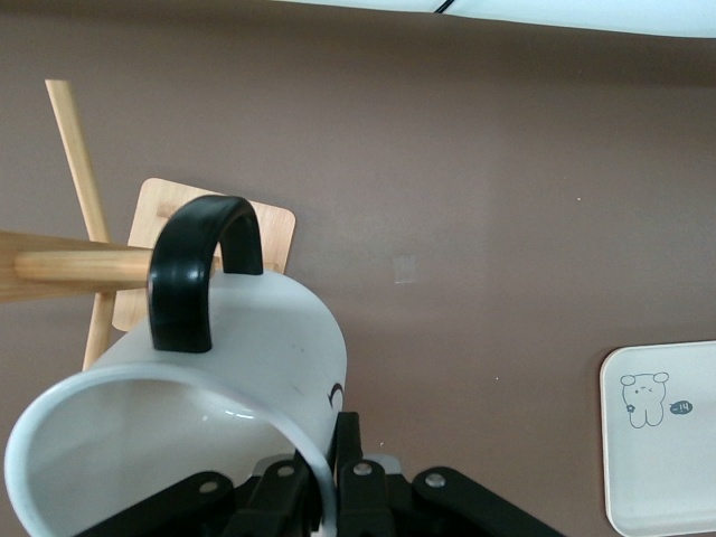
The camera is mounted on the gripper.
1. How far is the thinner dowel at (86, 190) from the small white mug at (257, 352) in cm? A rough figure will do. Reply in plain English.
approx 16 centimeters
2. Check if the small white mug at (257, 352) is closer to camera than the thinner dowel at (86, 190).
yes
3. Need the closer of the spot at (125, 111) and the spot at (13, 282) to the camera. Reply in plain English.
I'd say the spot at (13, 282).
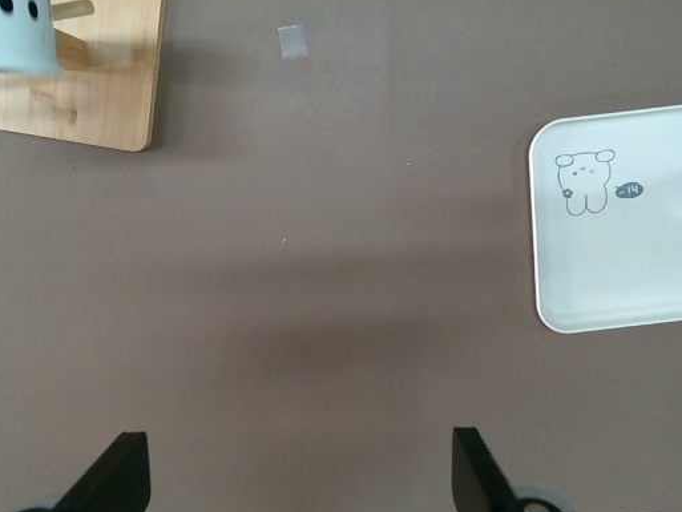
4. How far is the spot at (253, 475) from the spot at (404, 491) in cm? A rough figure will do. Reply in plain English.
approx 17 centimeters
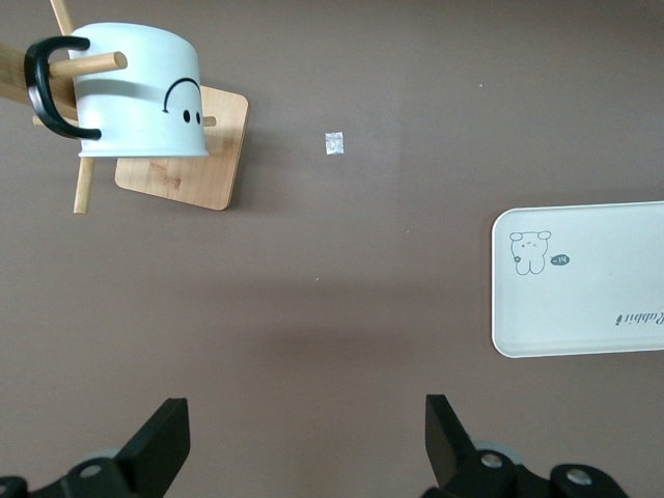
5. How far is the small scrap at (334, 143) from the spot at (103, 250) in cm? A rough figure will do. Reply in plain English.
approx 36 centimeters
